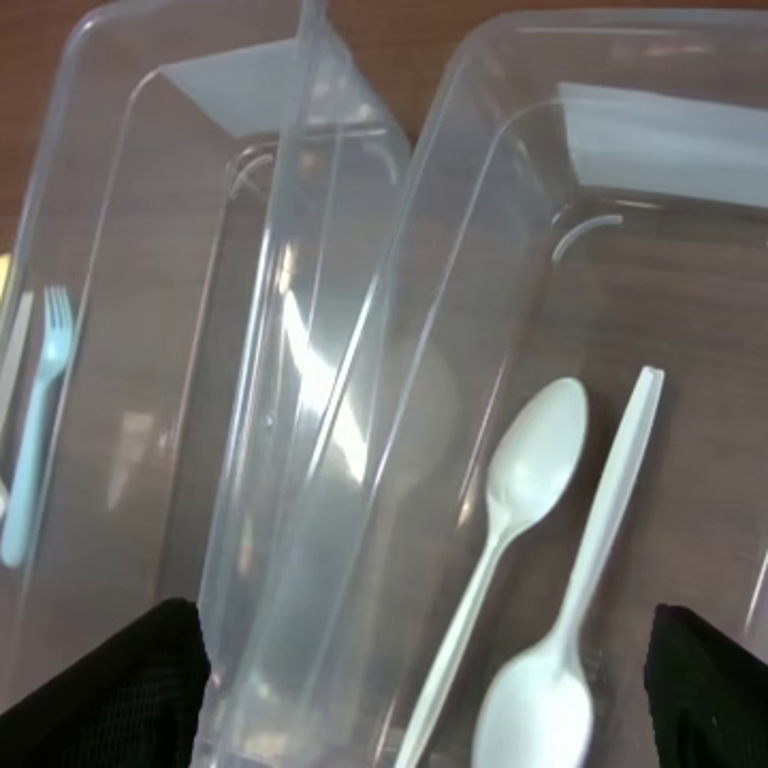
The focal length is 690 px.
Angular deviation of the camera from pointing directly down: 30°
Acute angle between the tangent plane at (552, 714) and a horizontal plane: 10°
